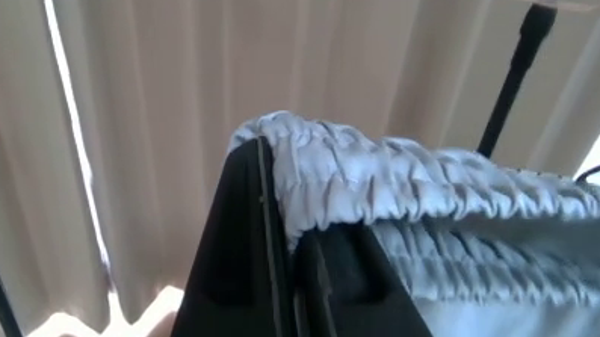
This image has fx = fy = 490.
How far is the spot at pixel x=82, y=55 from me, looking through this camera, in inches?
~27.6 inches

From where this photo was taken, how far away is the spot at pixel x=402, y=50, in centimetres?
~97.3 centimetres

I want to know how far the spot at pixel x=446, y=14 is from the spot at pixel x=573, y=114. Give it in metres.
~0.622 metres

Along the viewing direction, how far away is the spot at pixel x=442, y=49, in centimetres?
~102.1 centimetres

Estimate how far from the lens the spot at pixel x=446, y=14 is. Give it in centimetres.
~97.2 centimetres

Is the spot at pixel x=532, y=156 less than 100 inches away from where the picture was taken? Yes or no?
yes

